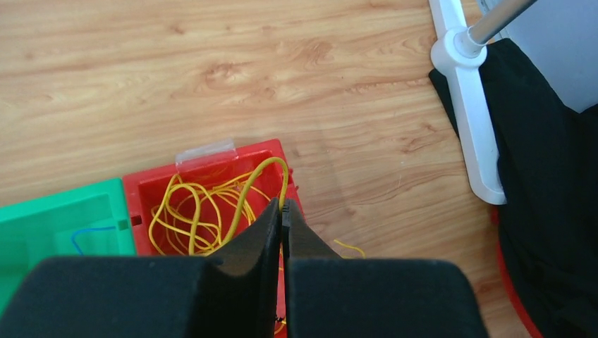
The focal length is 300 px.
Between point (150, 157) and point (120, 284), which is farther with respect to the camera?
point (150, 157)

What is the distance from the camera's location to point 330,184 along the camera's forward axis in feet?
1.046

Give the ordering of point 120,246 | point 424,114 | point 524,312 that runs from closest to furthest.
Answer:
point 120,246, point 524,312, point 424,114

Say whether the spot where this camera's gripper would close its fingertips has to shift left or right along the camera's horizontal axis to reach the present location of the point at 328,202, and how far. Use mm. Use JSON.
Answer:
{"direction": "right", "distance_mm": 40}

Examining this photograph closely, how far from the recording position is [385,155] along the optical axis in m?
0.336

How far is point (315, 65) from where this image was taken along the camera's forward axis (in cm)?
35.3

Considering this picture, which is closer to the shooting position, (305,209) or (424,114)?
(305,209)

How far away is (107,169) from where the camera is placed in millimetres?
294

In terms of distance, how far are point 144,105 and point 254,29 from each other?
0.498 feet

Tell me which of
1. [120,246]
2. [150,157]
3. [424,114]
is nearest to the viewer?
[120,246]

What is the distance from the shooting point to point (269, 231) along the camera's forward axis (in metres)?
0.100

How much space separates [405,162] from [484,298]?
0.530ft

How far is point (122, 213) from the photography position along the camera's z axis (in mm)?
212

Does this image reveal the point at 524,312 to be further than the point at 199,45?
No

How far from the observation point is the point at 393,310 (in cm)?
3.1

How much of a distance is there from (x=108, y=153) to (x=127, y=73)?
0.090 m

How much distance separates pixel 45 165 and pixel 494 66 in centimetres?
50.0

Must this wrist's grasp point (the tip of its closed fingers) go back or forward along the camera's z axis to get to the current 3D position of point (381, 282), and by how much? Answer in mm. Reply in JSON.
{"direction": "back", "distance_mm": 117}

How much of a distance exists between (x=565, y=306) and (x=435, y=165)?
16.4 centimetres

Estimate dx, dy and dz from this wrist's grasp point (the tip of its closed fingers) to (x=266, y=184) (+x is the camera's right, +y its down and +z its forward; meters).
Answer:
(-0.023, -0.002, 0.147)

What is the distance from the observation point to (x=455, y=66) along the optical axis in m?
0.353

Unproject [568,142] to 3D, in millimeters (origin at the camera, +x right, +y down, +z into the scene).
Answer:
(290, -26, 320)

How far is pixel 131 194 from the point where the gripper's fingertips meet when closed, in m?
0.129

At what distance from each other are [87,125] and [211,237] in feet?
0.561

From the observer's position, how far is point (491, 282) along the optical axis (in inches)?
12.42

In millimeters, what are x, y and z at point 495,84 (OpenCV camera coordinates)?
(234, -97, 353)

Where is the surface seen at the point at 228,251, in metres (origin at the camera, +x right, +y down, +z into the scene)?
(-0.019, 0.023, 0.084)
